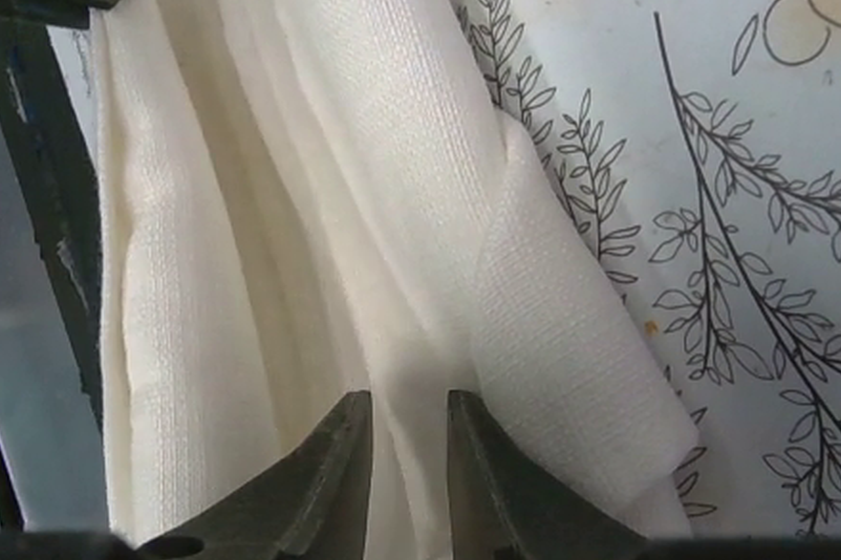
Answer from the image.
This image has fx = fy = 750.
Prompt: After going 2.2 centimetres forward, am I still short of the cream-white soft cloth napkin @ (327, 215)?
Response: Yes

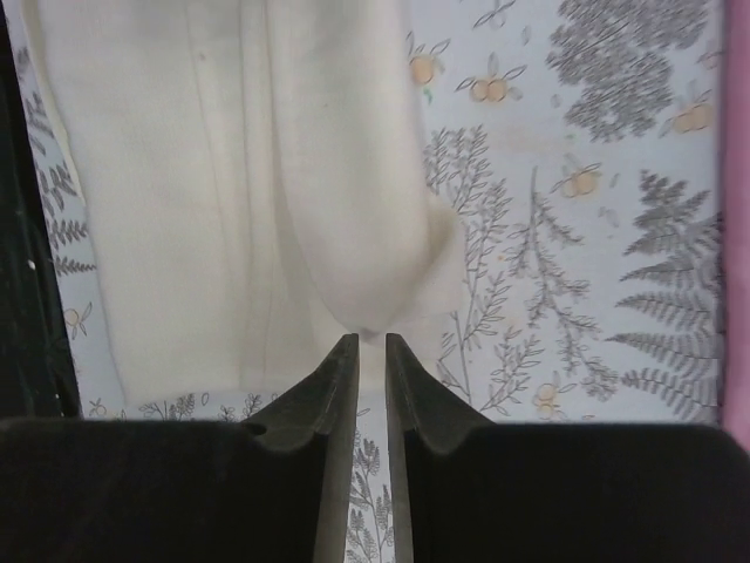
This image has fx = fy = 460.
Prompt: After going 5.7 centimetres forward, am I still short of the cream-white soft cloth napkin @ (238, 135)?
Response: Yes

